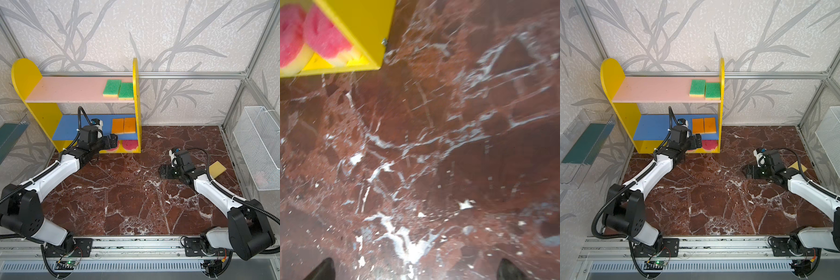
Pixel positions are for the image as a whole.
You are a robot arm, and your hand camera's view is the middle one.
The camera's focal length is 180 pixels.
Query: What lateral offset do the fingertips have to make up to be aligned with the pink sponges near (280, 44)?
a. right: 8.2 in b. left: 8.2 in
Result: b. left: 8.2 in
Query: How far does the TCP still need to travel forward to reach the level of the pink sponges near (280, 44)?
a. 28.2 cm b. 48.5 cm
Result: a. 28.2 cm
